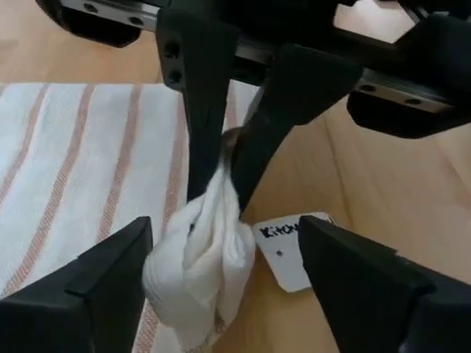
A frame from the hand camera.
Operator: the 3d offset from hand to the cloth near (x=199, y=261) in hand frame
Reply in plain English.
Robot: The fingertips need to go 0.9 centimeters to the left, 0.4 centimeters down and 1.0 centimeters back.
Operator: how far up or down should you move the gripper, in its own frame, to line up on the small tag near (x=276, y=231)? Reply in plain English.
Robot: The TCP, moving up or down in the end effector's frame to center on the small tag near (x=276, y=231), needs to go 2.6 centimeters down.
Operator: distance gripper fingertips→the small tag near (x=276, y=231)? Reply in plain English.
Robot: I estimate 6.3 centimeters.
